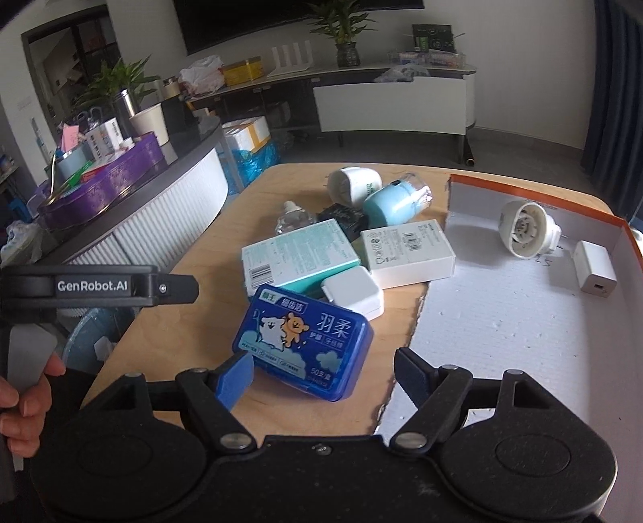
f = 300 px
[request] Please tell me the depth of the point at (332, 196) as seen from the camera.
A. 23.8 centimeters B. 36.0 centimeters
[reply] B
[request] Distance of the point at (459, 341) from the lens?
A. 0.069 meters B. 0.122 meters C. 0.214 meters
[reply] C
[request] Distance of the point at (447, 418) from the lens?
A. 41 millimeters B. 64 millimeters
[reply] B
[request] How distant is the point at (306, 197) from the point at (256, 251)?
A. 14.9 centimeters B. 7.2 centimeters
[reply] A
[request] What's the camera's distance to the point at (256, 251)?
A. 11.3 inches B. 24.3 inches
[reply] A
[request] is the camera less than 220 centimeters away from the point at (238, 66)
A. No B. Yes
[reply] B
